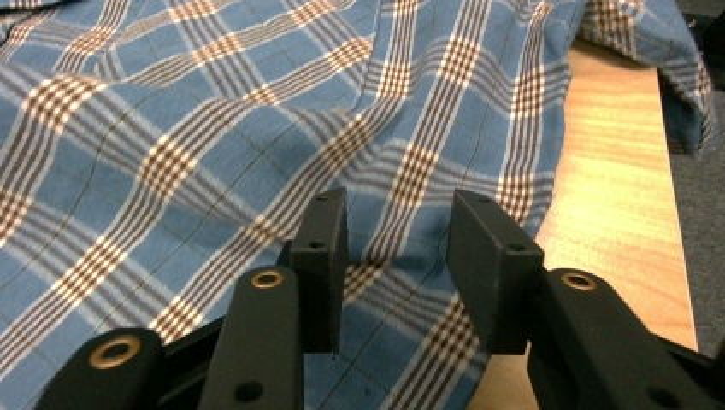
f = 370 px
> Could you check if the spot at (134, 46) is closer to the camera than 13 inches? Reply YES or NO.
YES.
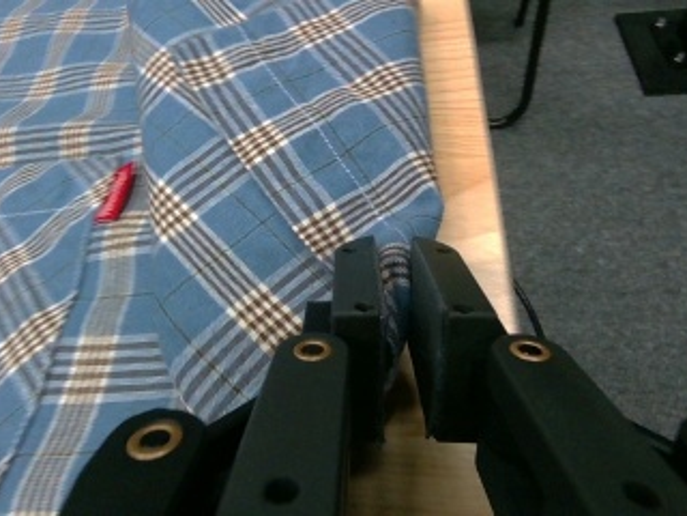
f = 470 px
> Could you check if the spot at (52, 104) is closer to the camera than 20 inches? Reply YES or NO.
YES.
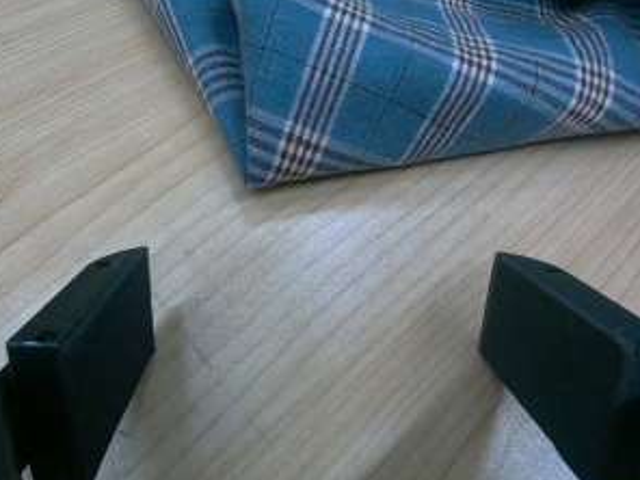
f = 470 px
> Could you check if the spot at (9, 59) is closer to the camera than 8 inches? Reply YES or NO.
YES.
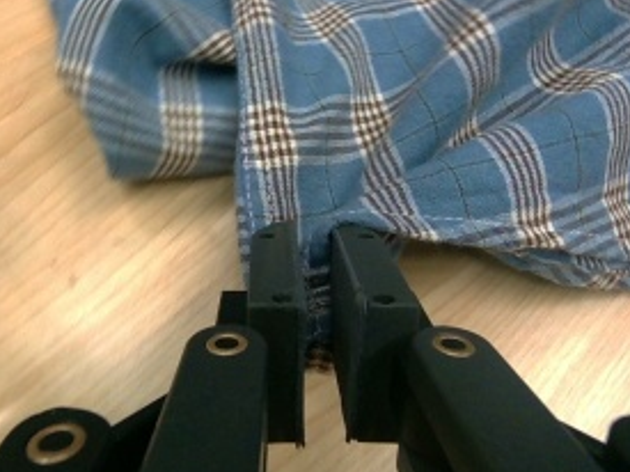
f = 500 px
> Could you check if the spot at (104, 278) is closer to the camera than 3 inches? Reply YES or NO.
NO.
